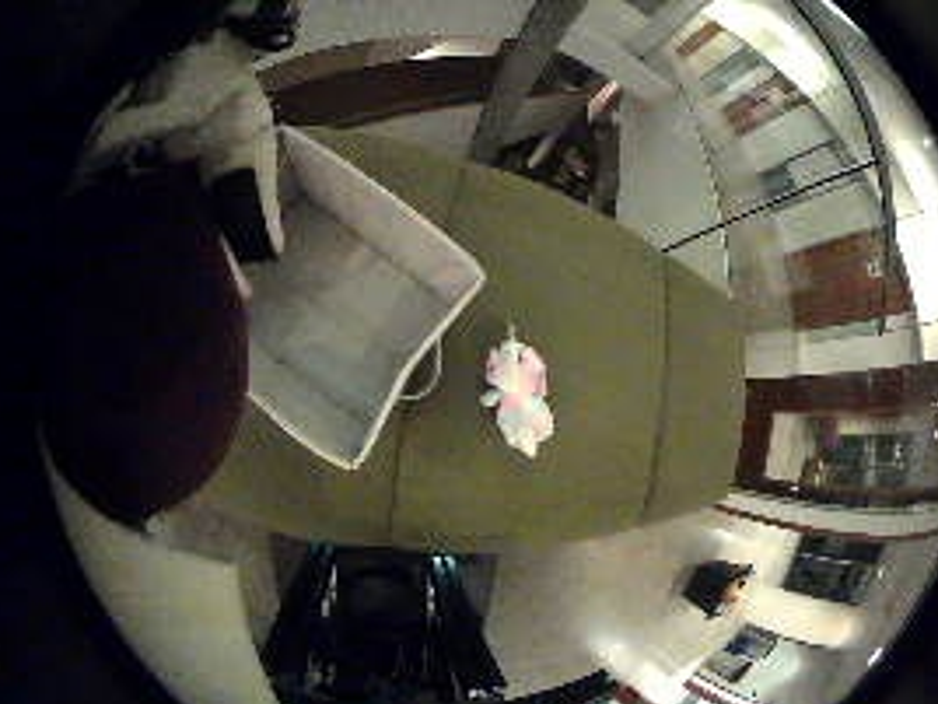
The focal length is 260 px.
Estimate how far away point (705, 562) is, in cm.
140.2
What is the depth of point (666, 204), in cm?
245.1
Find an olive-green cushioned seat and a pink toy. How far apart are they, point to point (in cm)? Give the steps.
Olive-green cushioned seat: pixel (638, 341), depth ≈ 56.1 cm
Pink toy: pixel (516, 369), depth ≈ 34.0 cm
Offset in the image plane ≈ 28.8 cm
Depth offset = 56.1 − 34.0 = 22.1 cm
Total distance = √(offset in the image plane² + depth offset²) = √(28.8² + 22.1²) = 36.3 cm
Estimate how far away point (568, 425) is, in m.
0.471
